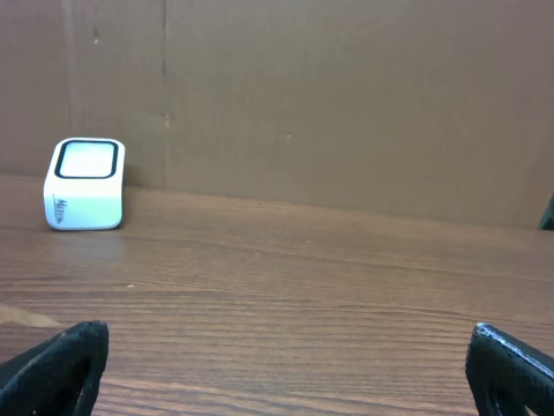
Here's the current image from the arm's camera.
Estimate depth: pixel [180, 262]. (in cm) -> 45.2 cm
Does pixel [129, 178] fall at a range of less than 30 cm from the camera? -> No
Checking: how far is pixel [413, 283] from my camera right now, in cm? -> 46.8 cm
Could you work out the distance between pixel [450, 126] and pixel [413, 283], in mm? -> 292 mm
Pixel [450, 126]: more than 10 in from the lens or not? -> Yes
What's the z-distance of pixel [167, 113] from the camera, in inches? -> 23.7 in
